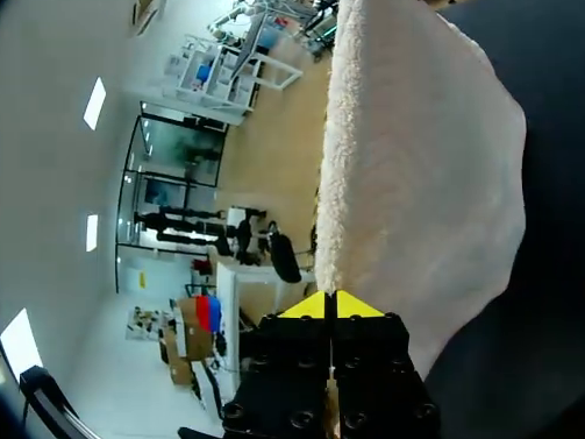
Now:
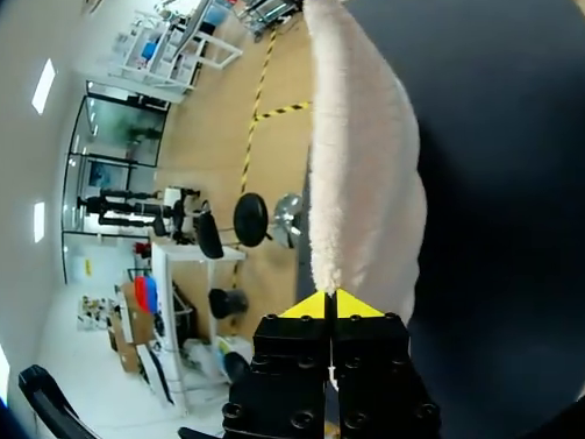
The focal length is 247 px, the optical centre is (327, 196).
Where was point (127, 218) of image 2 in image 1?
[188, 235]
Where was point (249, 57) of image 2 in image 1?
[310, 78]
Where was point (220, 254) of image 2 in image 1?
[298, 278]
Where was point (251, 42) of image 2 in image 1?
[311, 63]
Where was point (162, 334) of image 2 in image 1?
[223, 354]
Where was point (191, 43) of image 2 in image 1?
[247, 66]
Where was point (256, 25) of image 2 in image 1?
[314, 45]
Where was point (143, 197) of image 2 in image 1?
[205, 216]
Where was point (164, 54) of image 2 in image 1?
[219, 76]
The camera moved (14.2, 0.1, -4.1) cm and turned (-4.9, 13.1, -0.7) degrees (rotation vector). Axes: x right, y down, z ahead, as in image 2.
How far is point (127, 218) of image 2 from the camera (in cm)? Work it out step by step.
In image 1: (188, 235)
Lens distortion: too large to triangulate
Depth ≈ 192.8 cm
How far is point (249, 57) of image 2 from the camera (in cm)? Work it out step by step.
In image 1: (310, 78)
Lens distortion: too large to triangulate
Depth ≈ 219.3 cm
